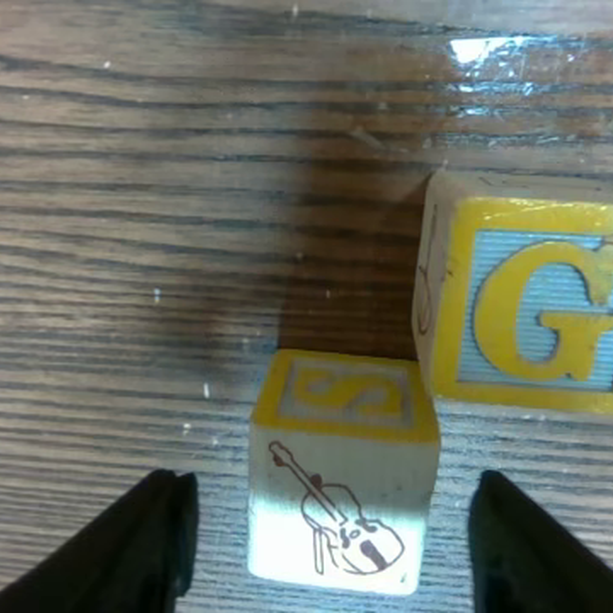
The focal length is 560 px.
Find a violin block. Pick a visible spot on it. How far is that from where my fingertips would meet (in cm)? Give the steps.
Where the fingertips would meet: at (309, 503), depth ≈ 9.5 cm
Violin block: at (343, 450), depth ≈ 8.5 cm
Forward = object depth − fingertip depth = 8.5 − 9.5 = -1.0 cm
Right of the fingertips ≈ 0.5 cm
Down from the fingertips ≈ -1.2 cm
Distance = √(forward² + right² + down²) = √((-1.0)² + 0.5² + (-1.2)²) = 1.6 cm
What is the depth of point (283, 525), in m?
0.090
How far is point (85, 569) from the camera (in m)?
0.061
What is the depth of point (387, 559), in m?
0.091
